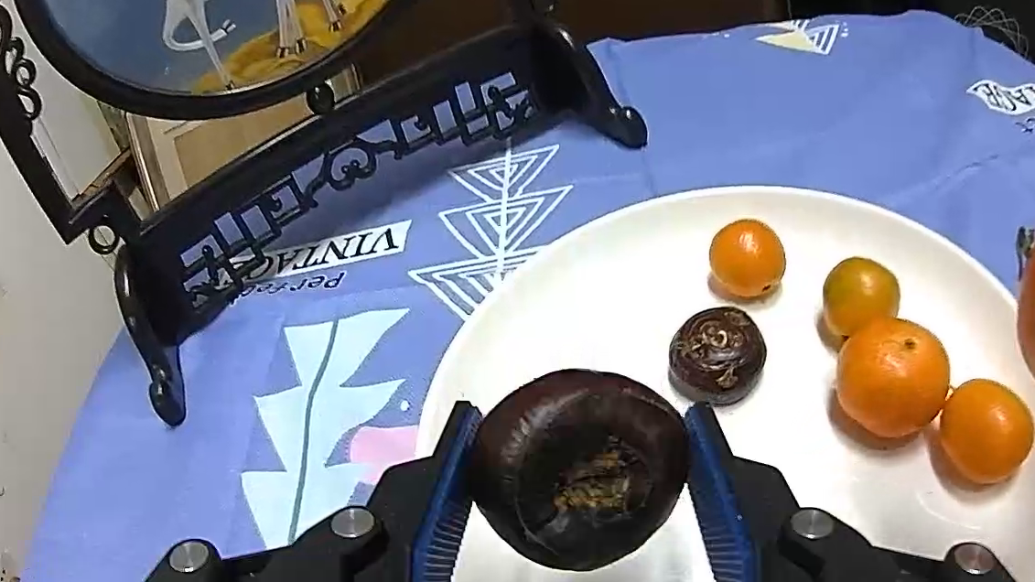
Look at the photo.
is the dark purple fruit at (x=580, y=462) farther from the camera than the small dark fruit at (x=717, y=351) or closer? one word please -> closer
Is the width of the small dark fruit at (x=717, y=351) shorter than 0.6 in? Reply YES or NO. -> NO
